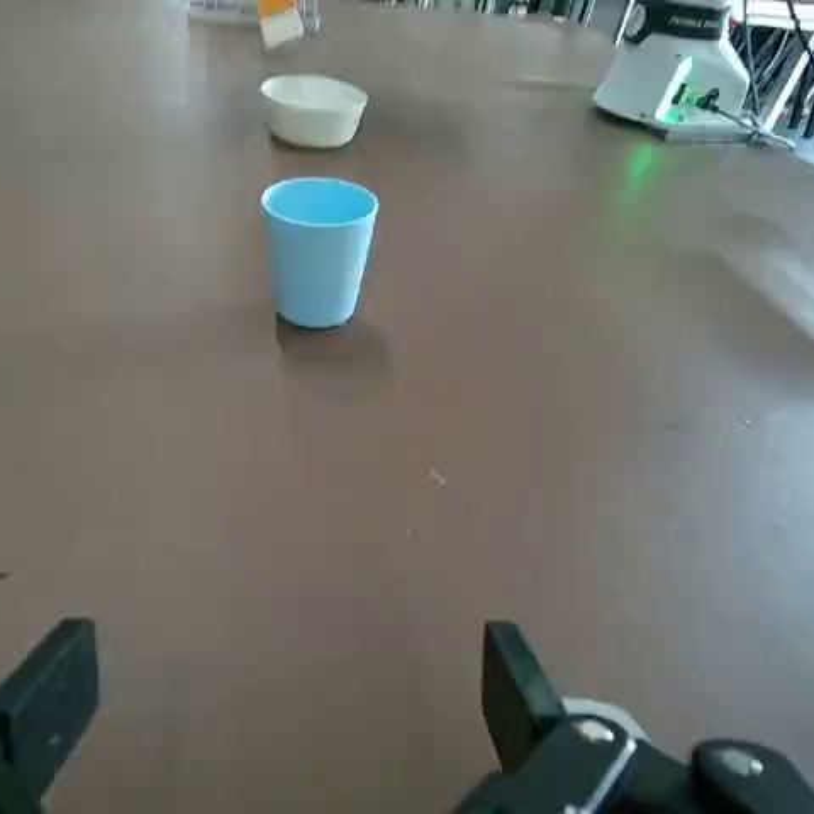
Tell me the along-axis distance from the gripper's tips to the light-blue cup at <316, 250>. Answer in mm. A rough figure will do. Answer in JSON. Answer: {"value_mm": 273}
